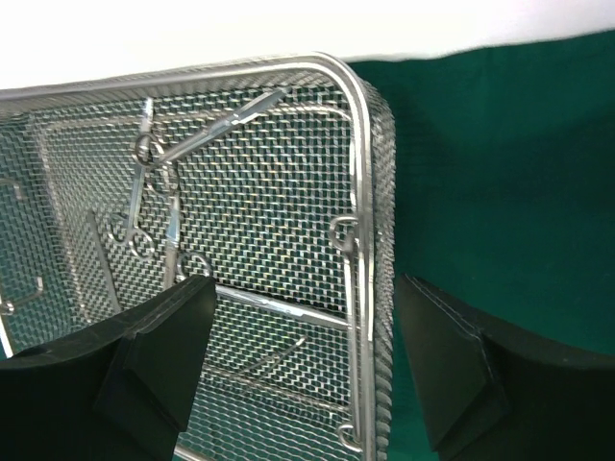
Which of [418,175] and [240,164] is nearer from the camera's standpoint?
[418,175]

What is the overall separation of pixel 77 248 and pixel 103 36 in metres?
0.192

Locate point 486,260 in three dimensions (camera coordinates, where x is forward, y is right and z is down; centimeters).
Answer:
(19.7, 9.5, 1.6)

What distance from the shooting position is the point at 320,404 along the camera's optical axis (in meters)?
0.279

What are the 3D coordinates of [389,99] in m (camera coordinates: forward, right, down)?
(0.195, 0.043, -0.067)

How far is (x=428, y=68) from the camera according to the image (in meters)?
0.182

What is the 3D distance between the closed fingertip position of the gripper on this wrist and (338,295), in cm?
9.9

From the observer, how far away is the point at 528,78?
0.166 meters

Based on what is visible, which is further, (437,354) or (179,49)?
(179,49)

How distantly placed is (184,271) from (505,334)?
0.257m

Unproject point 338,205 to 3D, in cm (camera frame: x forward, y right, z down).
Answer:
(22.4, 2.0, -1.4)

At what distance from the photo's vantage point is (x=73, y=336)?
0.271 ft

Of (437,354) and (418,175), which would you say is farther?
(418,175)

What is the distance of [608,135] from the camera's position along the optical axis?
0.159m

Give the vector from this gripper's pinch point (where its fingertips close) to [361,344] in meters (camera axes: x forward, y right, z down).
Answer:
(0.020, 0.028, 0.033)

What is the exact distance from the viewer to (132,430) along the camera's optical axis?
0.261 feet

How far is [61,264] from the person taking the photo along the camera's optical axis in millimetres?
373

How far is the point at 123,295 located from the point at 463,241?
0.294m

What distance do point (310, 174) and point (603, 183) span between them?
143 mm

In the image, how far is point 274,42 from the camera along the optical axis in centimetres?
21.4

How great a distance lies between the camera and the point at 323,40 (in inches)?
7.92

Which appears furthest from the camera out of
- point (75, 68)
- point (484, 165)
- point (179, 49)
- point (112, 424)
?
point (75, 68)

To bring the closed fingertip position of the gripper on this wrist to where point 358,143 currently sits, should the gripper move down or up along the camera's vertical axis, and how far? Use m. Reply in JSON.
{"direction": "up", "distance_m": 0.051}

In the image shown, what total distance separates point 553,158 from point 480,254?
0.056 m

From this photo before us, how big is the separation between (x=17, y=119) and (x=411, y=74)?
33.4cm

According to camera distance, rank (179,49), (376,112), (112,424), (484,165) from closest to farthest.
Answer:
(112,424), (376,112), (484,165), (179,49)

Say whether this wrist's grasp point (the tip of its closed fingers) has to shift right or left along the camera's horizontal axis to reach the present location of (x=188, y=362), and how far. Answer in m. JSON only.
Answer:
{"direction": "left", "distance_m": 0.033}
